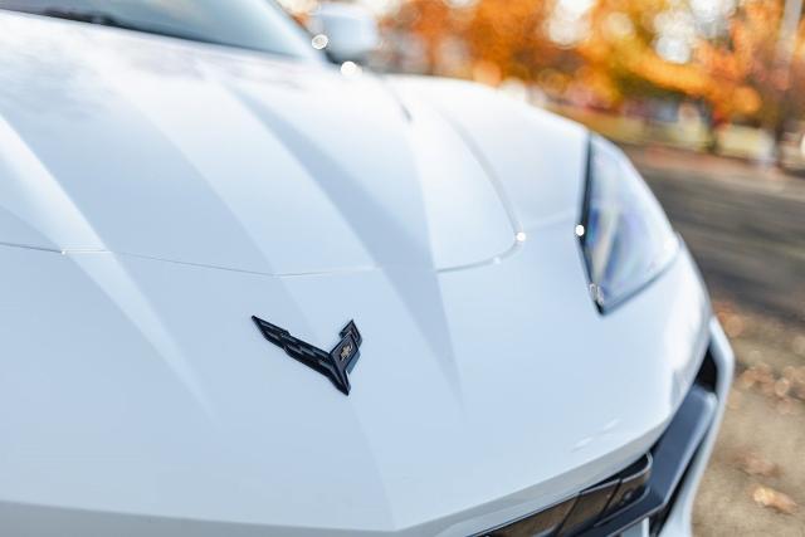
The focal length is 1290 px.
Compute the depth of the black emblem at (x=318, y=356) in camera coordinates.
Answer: It's about 165.2 centimetres away.
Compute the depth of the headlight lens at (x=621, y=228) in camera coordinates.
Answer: It's about 227.5 centimetres away.
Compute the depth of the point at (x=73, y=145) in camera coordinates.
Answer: It's about 183.2 centimetres away.
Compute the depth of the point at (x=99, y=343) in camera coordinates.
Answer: It's about 157.0 centimetres away.
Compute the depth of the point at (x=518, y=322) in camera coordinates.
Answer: It's about 186.6 centimetres away.
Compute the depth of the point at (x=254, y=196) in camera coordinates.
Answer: It's about 189.9 centimetres away.
